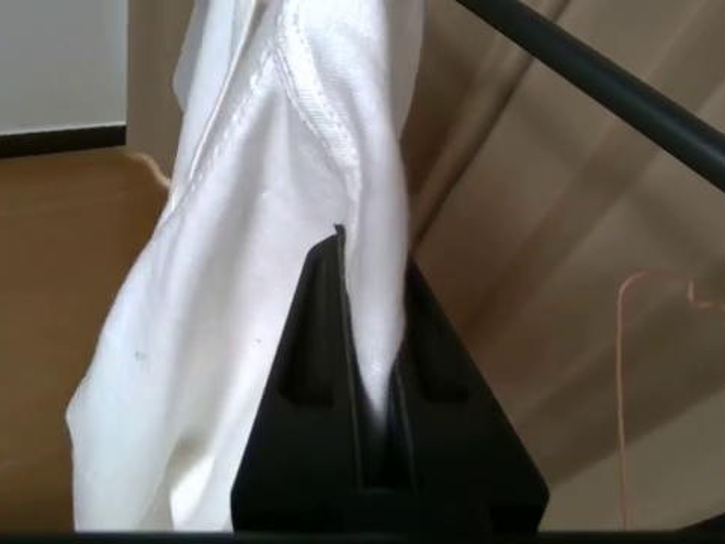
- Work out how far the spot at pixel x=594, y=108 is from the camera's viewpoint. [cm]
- Depth: 57.2 cm.
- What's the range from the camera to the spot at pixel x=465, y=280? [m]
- It's roughly 0.774 m from the lens.
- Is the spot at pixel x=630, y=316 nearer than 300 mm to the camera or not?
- No.
